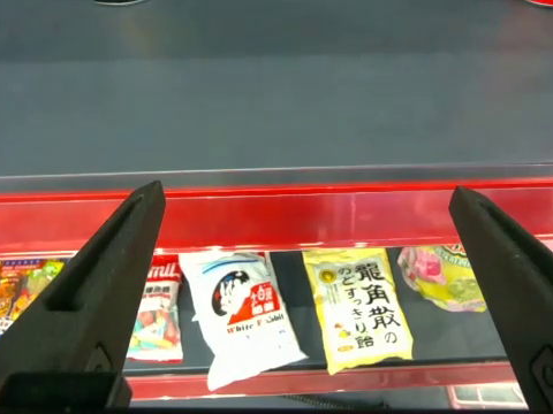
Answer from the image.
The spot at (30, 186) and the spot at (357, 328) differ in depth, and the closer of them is the spot at (30, 186).
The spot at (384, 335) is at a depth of 45.8 centimetres.
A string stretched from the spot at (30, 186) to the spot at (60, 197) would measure 1.5 centimetres.
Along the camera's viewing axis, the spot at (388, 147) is 18.6 centimetres out.
